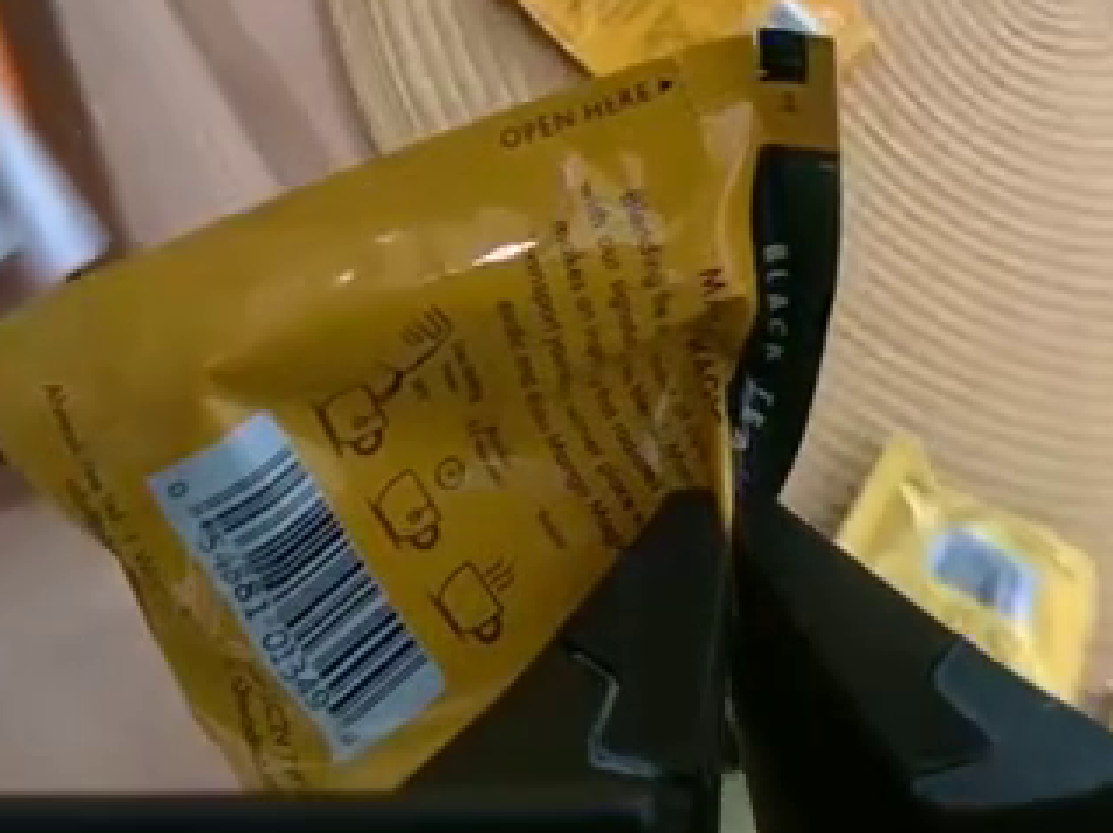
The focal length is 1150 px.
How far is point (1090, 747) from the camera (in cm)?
6.2
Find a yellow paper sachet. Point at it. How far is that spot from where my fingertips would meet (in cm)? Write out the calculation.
Where the fingertips would meet: pixel (745, 559), depth ≈ 10.9 cm
Yellow paper sachet: pixel (372, 404), depth ≈ 10.3 cm
Ahead = object depth - fingertip depth = 10.3 - 10.9 = -0.6 cm
Right of the fingertips ≈ -3.4 cm
Down from the fingertips ≈ -1.5 cm
Total distance = √(ahead² + right² + down²) = √((-0.6)² + (-3.4)² + (-1.5)²) = 3.8 cm
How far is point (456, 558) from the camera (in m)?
0.107
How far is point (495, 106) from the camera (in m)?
0.235
